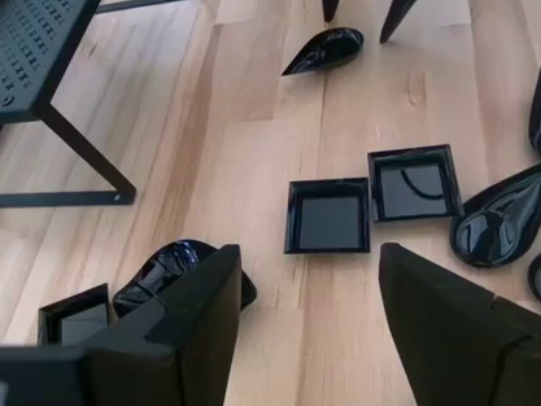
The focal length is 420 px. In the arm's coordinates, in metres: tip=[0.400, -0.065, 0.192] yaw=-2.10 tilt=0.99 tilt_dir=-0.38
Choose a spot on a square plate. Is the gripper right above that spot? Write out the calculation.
Square plate: at (328, 223)
Where the gripper would land: (361, 401)
Gap right in the picture ≈ -0.009 m
Gap up in the picture ≈ 0.123 m
Picture right, in the arm's axes = (cos(yaw), sin(yaw)) = (cos(-2.10), sin(-2.10)) = (-0.505, -0.863)
Picture up, in the arm's axes = (-sin(yaw), cos(yaw)) = (0.863, -0.505)
Move = gap right × picture right + gap up × picture up = -0.009 × (-0.505, -0.863) + 0.123 × (0.863, -0.505) = (0.111, -0.054) m
Goal = tip + move = (0.400, -0.065) + (0.111, -0.054) = (0.511, -0.119) m
Length of the move = √(0.111² + (-0.054)²) = 0.123 m
Lined up (within 0.02 m)? 0.123 ≥ 0.02, so no
